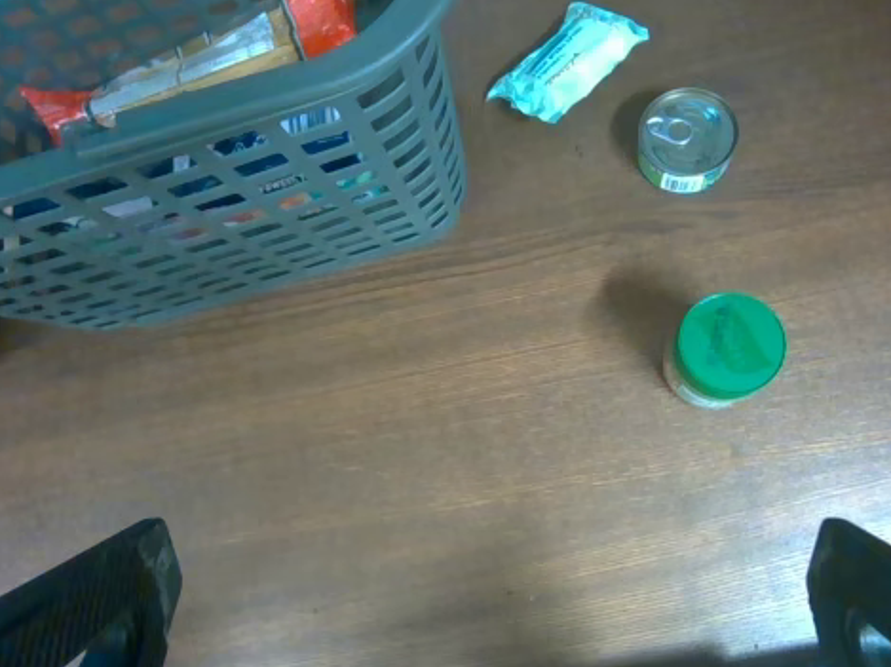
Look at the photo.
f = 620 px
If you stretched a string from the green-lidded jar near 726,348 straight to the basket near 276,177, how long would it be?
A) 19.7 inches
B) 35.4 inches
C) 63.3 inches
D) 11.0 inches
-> D
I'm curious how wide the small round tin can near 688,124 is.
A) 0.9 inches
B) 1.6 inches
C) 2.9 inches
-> C
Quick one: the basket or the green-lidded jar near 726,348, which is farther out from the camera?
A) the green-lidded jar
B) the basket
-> A
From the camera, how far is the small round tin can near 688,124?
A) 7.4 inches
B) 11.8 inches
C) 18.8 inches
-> C
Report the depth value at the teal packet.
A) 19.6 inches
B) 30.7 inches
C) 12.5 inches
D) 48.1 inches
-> A
